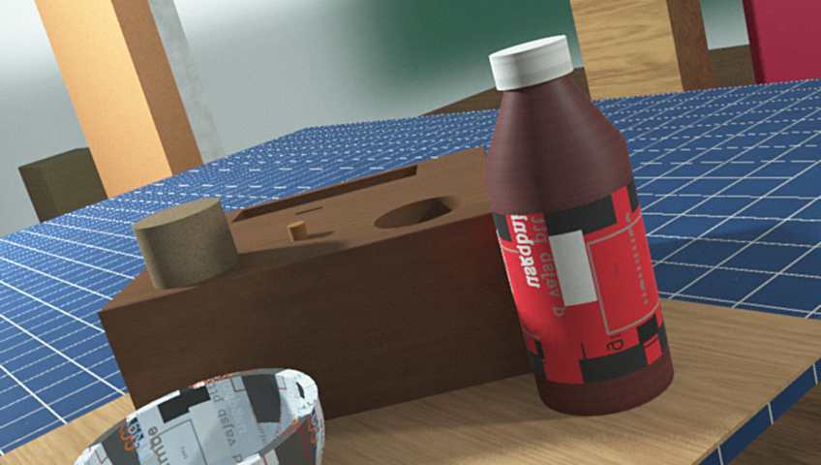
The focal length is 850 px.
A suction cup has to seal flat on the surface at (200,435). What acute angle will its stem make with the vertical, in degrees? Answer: 69°.
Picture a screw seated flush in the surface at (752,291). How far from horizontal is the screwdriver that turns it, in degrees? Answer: 90°.
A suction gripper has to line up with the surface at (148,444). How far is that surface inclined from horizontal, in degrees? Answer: 77°.
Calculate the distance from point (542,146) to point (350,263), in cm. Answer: 11cm.
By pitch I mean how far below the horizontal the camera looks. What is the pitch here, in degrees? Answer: 15°.
